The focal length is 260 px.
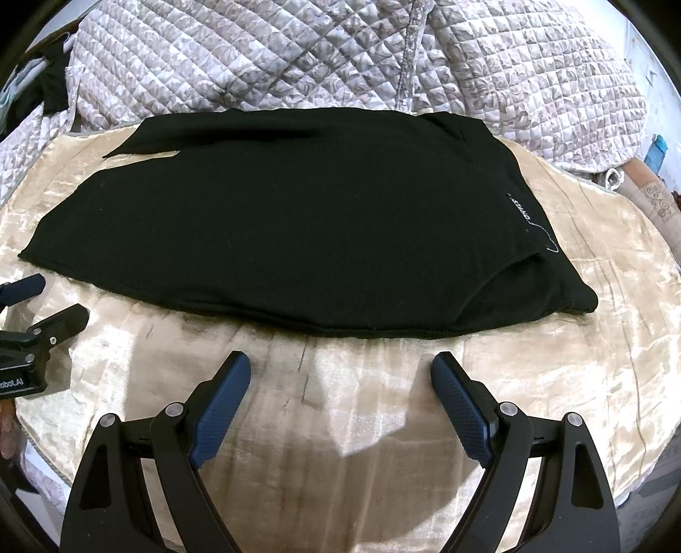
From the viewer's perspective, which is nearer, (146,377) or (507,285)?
(146,377)

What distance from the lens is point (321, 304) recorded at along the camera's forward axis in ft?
0.401

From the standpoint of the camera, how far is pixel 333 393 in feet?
0.346

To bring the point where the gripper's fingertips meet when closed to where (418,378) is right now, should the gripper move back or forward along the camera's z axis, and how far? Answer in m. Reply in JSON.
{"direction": "back", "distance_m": 0.019}

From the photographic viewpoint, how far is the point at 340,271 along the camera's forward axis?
5.28 inches

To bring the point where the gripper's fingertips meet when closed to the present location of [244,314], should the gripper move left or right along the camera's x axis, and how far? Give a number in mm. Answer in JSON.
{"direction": "left", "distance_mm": 46}

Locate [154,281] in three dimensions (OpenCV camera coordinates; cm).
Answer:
(-10.8, -0.2, 12.6)

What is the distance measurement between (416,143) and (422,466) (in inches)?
10.56

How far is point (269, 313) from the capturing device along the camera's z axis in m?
0.118

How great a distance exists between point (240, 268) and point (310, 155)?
0.127m

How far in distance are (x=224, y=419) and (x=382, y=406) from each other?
0.064 meters

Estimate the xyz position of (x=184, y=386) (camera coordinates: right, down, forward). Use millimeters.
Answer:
(-72, 47, 100)

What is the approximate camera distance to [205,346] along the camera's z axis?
113 mm

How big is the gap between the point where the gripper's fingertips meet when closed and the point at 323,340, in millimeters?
16

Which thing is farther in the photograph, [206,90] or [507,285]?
[206,90]

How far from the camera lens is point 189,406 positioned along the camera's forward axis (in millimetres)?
69

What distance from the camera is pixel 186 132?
23.6 centimetres

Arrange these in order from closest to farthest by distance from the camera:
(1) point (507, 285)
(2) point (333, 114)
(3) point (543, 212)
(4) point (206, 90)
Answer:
(1) point (507, 285) → (3) point (543, 212) → (2) point (333, 114) → (4) point (206, 90)

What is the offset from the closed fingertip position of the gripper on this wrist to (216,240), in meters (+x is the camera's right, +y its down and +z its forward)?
(-0.076, -0.064, 0.017)

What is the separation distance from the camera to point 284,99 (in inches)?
13.91

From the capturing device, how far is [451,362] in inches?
3.90

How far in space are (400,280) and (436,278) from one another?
2.0 centimetres

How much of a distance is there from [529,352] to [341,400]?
4.23 inches

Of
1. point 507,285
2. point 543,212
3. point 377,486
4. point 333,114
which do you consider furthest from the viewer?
point 333,114

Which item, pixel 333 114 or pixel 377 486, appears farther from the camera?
pixel 333 114

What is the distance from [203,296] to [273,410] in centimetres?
6.6

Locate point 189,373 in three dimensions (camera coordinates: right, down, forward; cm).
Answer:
(-7.0, 4.2, 10.4)
